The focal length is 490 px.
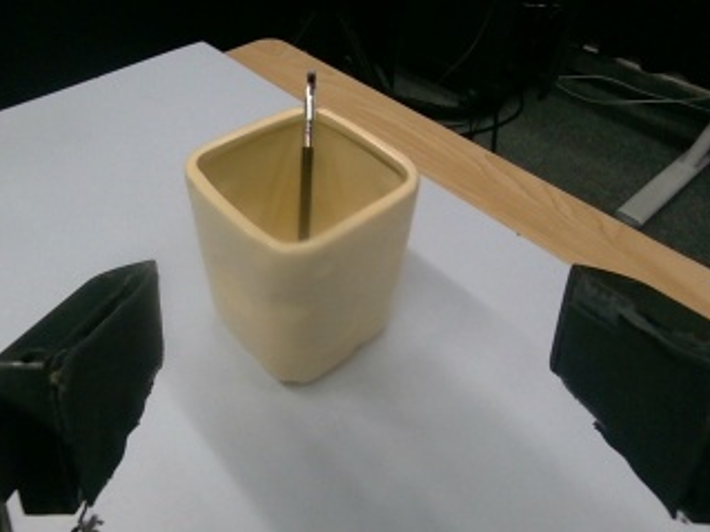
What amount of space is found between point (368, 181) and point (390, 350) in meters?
0.100

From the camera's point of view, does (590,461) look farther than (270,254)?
Yes

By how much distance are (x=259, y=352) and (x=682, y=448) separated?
20.4 centimetres

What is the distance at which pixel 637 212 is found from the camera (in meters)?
1.319

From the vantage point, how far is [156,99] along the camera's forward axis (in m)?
0.438

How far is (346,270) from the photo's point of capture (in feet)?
0.665

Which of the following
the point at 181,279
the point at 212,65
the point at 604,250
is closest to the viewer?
the point at 181,279

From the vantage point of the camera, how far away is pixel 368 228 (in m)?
0.195

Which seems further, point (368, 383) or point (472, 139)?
point (472, 139)

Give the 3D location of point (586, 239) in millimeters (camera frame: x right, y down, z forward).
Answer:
(175, -20, 387)

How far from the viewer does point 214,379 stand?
0.258 metres

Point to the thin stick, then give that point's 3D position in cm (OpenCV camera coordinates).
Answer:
(306, 156), at (-2.4, -5.3, 23.5)

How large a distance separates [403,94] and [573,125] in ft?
1.822

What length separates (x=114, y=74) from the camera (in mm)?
462

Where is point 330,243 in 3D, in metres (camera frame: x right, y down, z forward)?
(-0.010, -0.008, 0.182)

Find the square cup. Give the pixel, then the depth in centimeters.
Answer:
[303,268], 18.3 centimeters

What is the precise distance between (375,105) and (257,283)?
34.6 centimetres

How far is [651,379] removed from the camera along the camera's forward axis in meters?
0.074

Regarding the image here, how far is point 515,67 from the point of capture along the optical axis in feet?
5.225
